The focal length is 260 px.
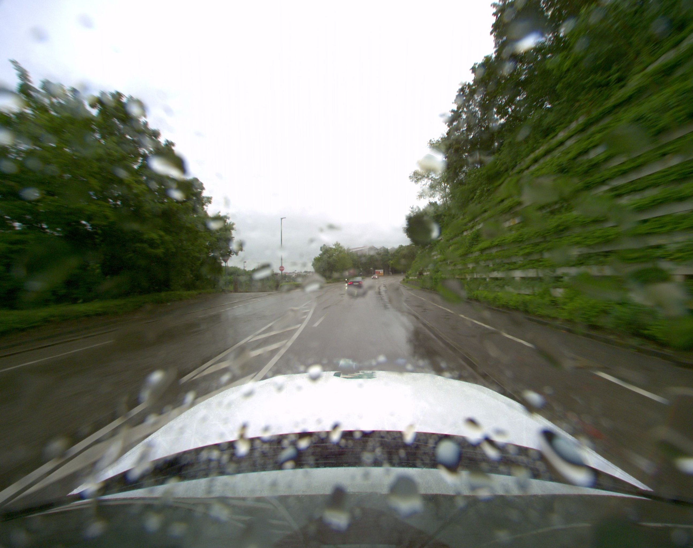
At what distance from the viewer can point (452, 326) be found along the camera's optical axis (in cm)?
665

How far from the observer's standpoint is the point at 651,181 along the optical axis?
18.2ft

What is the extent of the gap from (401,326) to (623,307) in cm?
450

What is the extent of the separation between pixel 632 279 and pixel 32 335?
13.0 meters

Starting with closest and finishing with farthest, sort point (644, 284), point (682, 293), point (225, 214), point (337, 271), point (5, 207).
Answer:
point (682, 293)
point (644, 284)
point (5, 207)
point (225, 214)
point (337, 271)

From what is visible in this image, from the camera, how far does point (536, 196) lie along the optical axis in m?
10.0

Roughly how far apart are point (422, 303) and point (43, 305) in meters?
13.0

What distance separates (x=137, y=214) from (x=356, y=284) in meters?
17.5

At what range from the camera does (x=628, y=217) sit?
19.3 ft

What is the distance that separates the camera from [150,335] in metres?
6.48

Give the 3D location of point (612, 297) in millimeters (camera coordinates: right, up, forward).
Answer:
(5047, -485, 5009)

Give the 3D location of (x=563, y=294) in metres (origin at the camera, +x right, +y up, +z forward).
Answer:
(5.66, -0.58, 6.90)

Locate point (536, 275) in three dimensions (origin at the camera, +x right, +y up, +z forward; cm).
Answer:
(613, -9, 859)

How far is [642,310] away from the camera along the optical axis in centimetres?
455

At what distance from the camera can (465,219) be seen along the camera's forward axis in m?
17.3

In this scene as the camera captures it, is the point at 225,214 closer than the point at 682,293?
No

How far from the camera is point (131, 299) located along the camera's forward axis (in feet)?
31.6

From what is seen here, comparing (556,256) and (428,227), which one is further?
(428,227)

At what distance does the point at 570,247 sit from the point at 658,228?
2.10m

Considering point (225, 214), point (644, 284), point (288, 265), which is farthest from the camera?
point (288, 265)

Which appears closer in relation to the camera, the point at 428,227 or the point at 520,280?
the point at 520,280

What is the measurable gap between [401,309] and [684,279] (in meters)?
7.53

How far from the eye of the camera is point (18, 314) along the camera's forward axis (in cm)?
590
